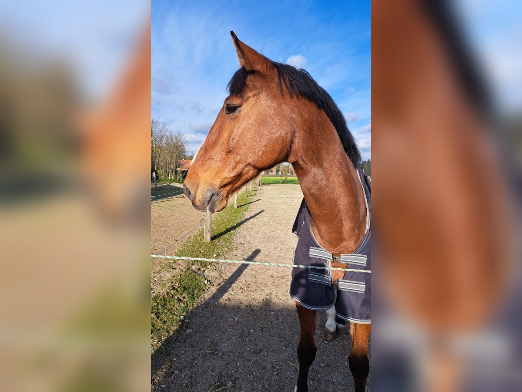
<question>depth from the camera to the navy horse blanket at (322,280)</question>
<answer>About 1.293 m</answer>
